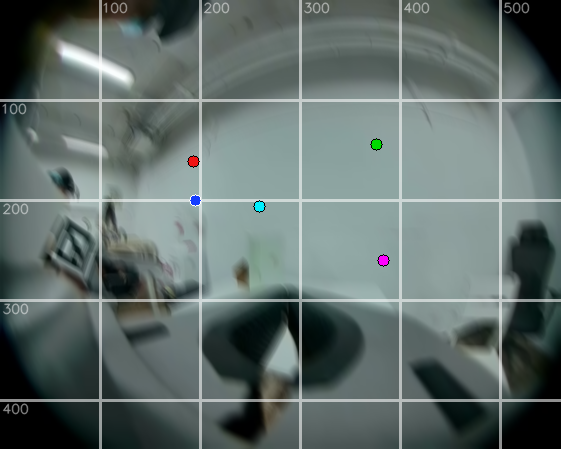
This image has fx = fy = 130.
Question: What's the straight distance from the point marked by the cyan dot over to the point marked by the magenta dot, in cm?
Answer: 106.4

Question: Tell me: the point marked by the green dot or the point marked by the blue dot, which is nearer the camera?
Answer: point marked by the green dot

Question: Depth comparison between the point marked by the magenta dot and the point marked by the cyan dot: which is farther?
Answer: point marked by the cyan dot

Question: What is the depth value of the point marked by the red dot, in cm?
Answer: 157.8

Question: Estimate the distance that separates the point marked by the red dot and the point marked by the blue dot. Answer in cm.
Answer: 61.7

